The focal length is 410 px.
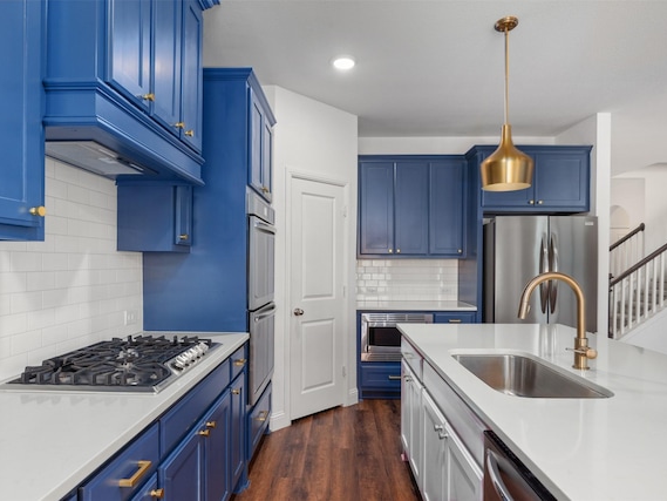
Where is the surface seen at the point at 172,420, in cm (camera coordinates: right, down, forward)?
(-53, 56, 135)

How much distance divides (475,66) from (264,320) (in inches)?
93.0

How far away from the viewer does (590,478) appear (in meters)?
0.80

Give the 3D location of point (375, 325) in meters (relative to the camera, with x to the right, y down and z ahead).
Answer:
(0.41, 0.73, 4.02)

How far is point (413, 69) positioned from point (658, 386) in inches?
98.9

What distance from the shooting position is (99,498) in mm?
922

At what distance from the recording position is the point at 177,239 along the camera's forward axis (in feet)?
7.28

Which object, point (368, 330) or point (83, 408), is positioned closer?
point (83, 408)

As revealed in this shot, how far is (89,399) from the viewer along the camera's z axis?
1.25m

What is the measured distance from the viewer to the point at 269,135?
306 cm

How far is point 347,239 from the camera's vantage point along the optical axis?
12.5 feet

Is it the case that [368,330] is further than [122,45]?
Yes

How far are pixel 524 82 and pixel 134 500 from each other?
3619mm

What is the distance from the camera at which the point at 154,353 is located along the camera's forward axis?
1743 mm

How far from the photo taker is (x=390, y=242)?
14.3 ft

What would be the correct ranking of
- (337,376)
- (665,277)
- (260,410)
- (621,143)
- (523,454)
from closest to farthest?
(523,454) → (260,410) → (337,376) → (621,143) → (665,277)

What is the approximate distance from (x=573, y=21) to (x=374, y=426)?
313 cm

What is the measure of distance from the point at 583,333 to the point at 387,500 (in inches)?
56.3

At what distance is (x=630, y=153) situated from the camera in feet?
18.3

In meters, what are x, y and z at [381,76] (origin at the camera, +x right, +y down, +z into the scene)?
(0.37, -1.34, 3.18)

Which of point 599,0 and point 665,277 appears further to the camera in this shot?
point 665,277

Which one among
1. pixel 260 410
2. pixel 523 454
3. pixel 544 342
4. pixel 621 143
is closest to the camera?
pixel 523 454

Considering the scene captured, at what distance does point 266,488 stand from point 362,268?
2627 mm
